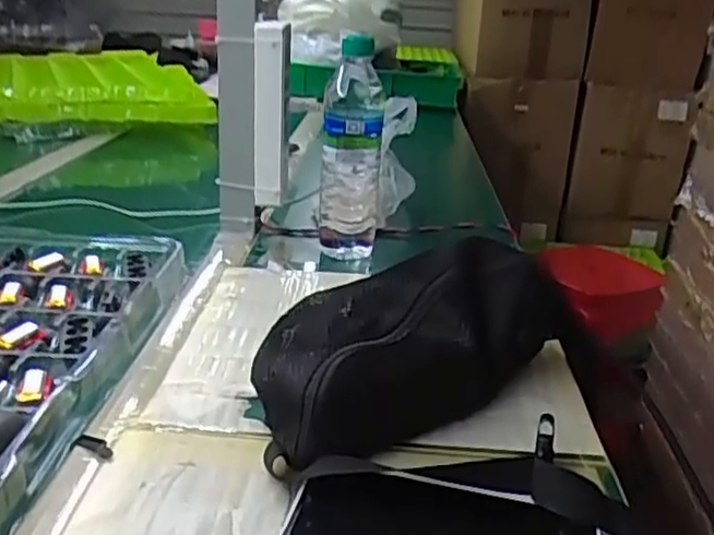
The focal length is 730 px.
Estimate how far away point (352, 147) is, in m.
0.735
